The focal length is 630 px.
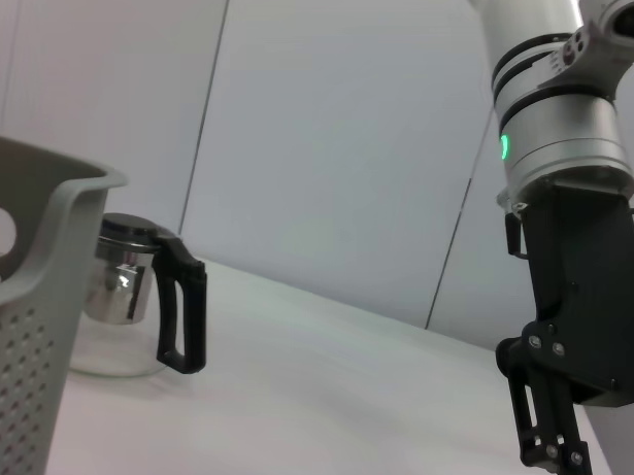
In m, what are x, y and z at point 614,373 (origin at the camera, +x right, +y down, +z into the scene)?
(0.145, 0.067, 0.312)

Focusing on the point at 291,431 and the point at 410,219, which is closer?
the point at 291,431

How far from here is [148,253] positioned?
0.488 meters

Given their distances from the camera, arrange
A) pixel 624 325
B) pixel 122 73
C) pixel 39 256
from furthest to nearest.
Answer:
pixel 122 73
pixel 624 325
pixel 39 256

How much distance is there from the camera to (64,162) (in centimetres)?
30.7

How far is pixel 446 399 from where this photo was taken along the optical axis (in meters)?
0.636

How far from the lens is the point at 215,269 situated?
884 mm

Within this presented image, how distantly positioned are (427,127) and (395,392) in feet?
1.229

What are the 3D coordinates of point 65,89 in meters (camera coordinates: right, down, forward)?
(-0.297, -0.176, 0.744)

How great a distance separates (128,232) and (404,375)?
1.107ft

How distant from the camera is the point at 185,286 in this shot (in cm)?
48.4

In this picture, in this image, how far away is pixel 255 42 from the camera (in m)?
0.853

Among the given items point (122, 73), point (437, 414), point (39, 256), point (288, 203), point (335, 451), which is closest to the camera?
point (39, 256)

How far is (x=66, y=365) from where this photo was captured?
0.291 meters

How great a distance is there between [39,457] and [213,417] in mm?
203

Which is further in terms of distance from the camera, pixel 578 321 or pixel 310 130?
pixel 310 130

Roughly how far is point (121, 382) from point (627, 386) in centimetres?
36.1

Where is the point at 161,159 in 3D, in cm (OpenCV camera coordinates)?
(-21.4, -10.8, 86.4)

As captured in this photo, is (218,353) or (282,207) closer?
(218,353)

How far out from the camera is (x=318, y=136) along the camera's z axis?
2.829 ft

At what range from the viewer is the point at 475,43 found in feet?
2.650

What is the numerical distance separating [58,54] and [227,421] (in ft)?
1.564

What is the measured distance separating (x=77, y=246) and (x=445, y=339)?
2.119ft
